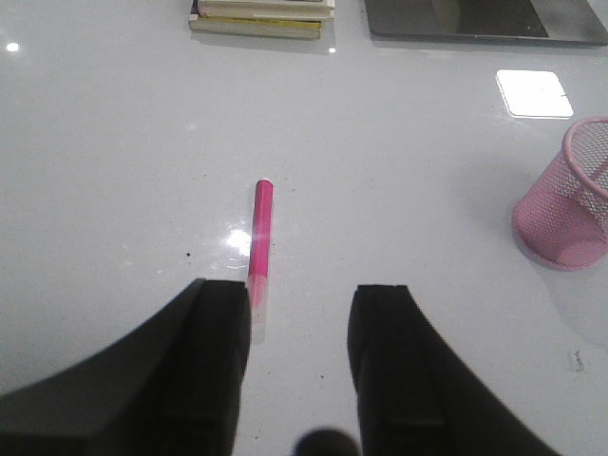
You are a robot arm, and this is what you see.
[INFO] pixel (451, 71) depth (from camera): 54 cm
[INFO] pixel (327, 294) depth (from camera): 37 cm
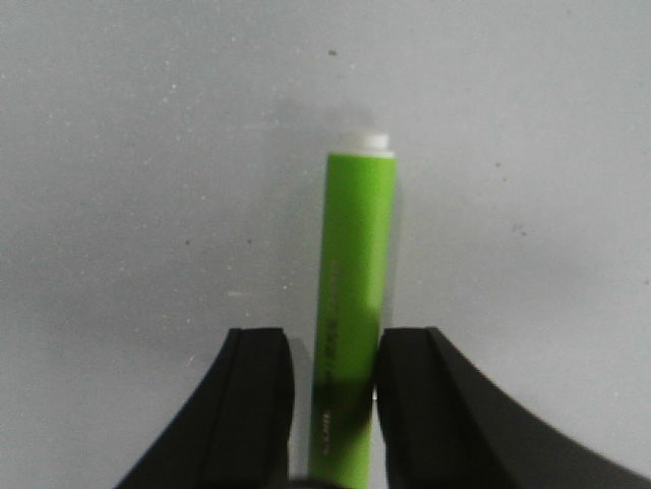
[INFO] pixel (596, 270) depth (from camera): 13 cm
[INFO] pixel (447, 134) depth (from camera): 12 cm
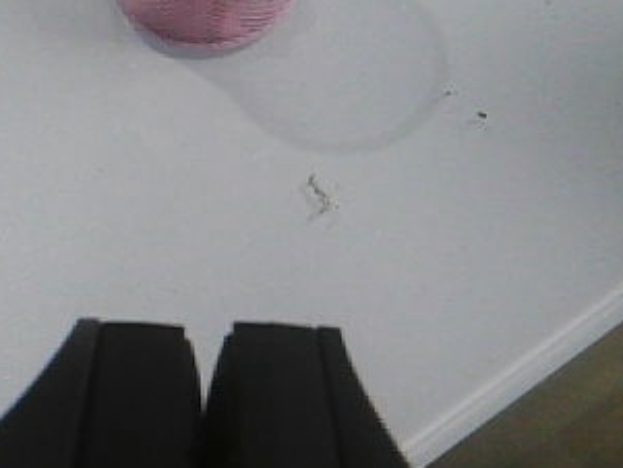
[INFO] pixel (425, 135) depth (from camera): 40 cm
[INFO] pixel (154, 230) depth (from camera): 38 cm
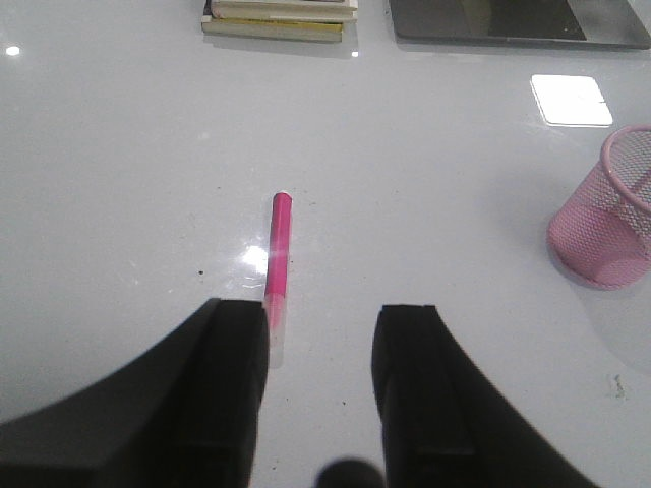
[INFO] pixel (419, 224) depth (from camera): 42 cm
[INFO] pixel (202, 69) depth (from camera): 51 cm
